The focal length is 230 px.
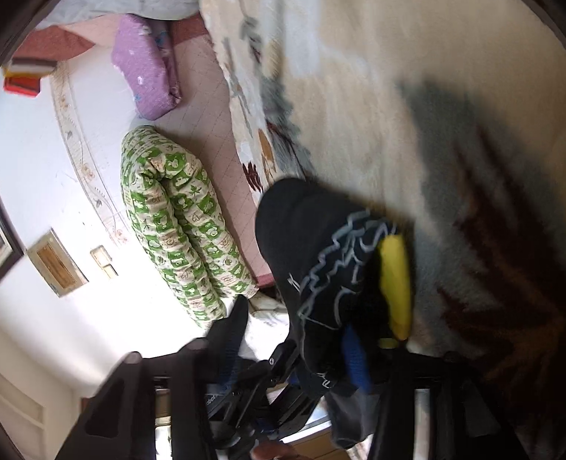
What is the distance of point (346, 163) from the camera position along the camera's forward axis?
3.83 inches

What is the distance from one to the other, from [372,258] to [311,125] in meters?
0.078

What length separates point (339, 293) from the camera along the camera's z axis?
0.081 metres

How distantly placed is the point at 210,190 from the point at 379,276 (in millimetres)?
422

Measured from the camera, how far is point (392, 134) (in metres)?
0.060

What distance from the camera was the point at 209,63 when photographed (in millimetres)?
335

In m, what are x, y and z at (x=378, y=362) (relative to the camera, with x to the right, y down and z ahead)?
(0.034, 0.047, 0.066)

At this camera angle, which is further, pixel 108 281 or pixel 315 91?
pixel 108 281

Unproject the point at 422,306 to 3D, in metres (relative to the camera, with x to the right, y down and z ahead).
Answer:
(0.055, 0.029, 0.074)

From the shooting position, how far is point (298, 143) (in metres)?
0.146

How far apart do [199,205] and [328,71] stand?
40.4 cm

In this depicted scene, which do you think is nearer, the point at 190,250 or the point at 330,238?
the point at 330,238

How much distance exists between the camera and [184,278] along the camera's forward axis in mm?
460

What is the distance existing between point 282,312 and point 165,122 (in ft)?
1.853

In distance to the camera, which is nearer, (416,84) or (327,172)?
(416,84)

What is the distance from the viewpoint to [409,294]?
0.252ft

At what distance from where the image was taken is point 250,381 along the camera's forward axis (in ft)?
0.428

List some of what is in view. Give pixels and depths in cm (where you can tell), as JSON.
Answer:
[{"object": "yellow panel", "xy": [396, 282], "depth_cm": 7.5}, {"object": "purple pillow", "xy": [143, 67]}, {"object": "pants", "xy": [315, 253], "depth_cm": 8.9}, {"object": "green-and-white patterned bolster", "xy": [180, 230], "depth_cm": 42.5}]
